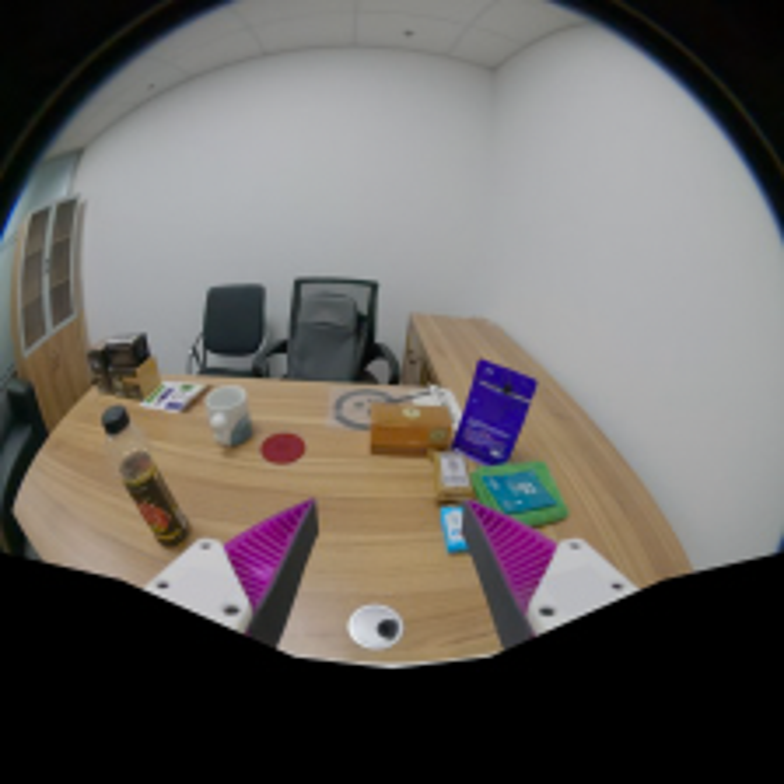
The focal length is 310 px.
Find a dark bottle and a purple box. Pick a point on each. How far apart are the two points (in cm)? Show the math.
Dark bottle: pixel (148, 495), depth ≈ 27.6 cm
Purple box: pixel (498, 407), depth ≈ 55.9 cm
Difference in the image plane ≈ 52.4 cm
Depth difference = 55.9 - 27.6 = 28.3 cm
Total distance = √(difference in the image plane² + depth difference²) = √(52.4² + 28.3²) = 59.6 cm
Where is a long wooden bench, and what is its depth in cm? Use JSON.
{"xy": [351, 526], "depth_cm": 43.4}
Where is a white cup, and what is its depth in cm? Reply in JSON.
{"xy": [232, 418], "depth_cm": 51.7}
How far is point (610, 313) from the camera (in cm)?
73.2
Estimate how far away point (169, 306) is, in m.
1.634
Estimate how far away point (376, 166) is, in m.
1.394
